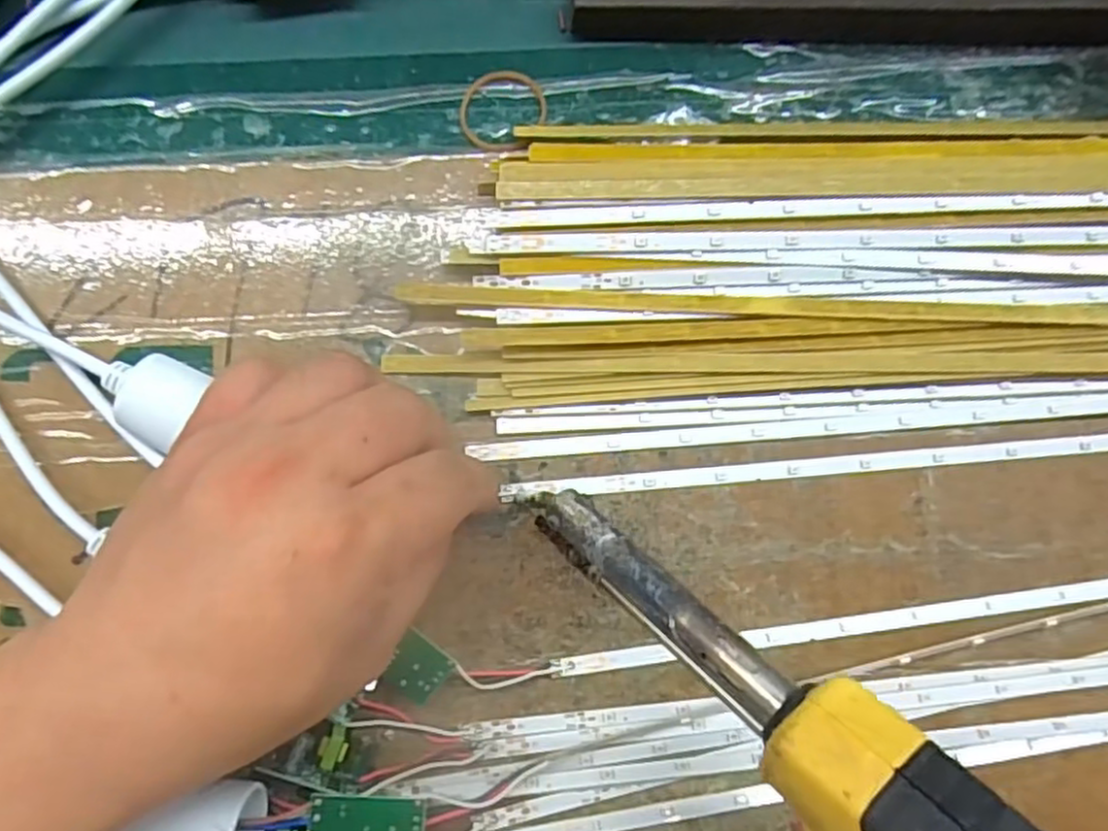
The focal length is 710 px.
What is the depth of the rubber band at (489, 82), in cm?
26.1
